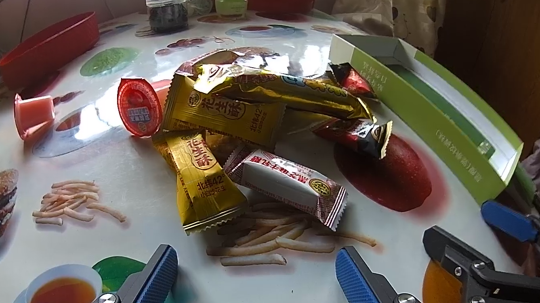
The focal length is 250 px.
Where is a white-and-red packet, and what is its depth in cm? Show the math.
Position in the image: (289, 186)
Endpoints: (242, 159), (342, 210)
Apparent size = √((342 − 242)² + (210 − 159)²) = 112 px
Real size ≈ 6.3 cm
Distance = focal length × real size ÷ apparent size = 250 × 6.3 ÷ 112 = 14.1 cm
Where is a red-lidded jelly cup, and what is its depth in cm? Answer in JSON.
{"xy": [139, 107], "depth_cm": 15.4}
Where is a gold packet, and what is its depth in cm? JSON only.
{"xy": [204, 180], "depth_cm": 12.9}
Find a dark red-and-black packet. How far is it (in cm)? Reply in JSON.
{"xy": [362, 138], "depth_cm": 15.4}
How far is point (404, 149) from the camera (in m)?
0.18
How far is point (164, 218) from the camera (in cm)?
13.4
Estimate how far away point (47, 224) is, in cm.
12.3
